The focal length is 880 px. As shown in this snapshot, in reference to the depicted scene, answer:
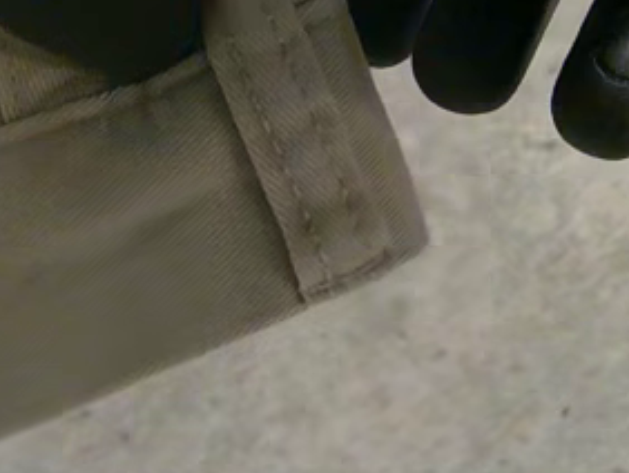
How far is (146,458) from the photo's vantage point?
0.729 metres

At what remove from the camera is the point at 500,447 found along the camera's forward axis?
2.234 ft

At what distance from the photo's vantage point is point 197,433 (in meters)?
0.724

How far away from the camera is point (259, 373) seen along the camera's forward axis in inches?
28.29

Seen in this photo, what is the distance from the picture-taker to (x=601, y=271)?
0.675 m

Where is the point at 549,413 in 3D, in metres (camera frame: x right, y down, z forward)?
(0.177, 0.132, 0.675)

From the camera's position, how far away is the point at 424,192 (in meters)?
0.708

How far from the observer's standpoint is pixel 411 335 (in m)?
0.699

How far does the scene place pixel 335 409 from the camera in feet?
2.315

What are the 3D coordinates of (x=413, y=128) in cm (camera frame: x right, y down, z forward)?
(8.1, -8.9, 71.2)

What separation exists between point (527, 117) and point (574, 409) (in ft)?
0.744

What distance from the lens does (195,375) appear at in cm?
72.7

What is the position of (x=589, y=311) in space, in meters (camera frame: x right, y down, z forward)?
(0.210, 0.056, 0.674)
